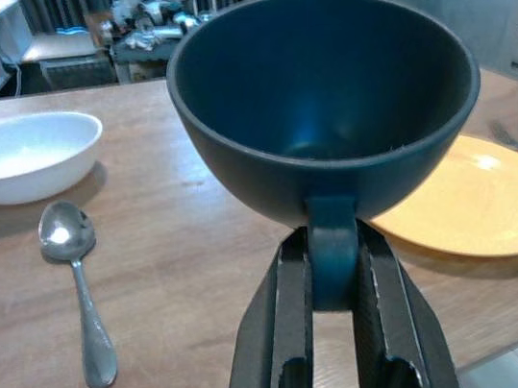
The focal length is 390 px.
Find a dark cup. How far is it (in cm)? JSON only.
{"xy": [319, 103], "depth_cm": 16.9}
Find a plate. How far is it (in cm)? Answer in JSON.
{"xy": [490, 203], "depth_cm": 34.6}
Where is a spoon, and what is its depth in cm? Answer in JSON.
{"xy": [67, 237], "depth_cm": 31.3}
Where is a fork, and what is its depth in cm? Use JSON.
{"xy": [501, 135], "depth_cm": 47.2}
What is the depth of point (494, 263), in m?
0.293
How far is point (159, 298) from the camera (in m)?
0.272
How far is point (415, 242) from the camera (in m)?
0.292
